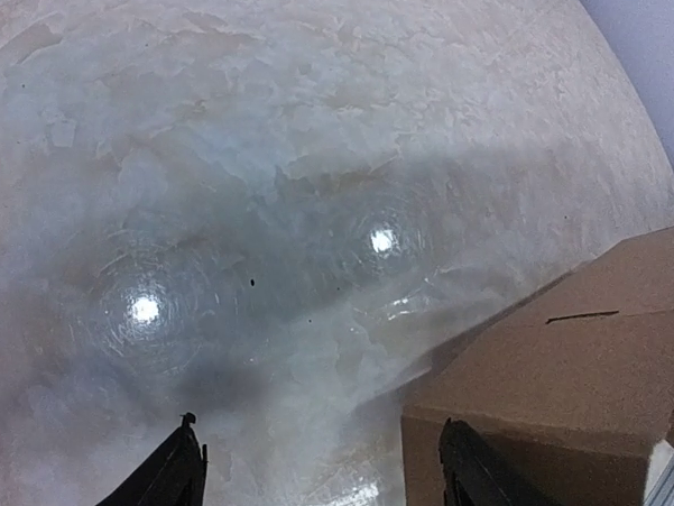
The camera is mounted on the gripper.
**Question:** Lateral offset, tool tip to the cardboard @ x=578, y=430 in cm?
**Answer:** 6.1 centimeters to the right or so.

